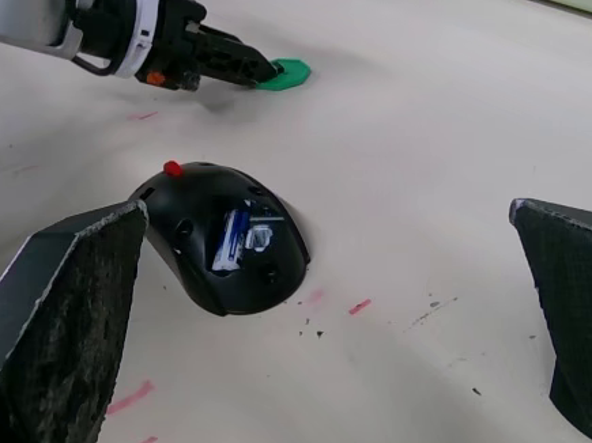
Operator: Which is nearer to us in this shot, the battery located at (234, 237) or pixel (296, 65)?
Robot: the battery located at (234, 237)
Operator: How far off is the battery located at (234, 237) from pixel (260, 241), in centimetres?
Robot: 1.2 centimetres
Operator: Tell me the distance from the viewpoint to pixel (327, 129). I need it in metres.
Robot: 0.341 metres
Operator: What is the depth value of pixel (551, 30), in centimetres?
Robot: 42.6 centimetres
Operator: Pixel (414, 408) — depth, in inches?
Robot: 7.7 inches
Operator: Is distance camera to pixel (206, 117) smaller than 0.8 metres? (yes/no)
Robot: yes
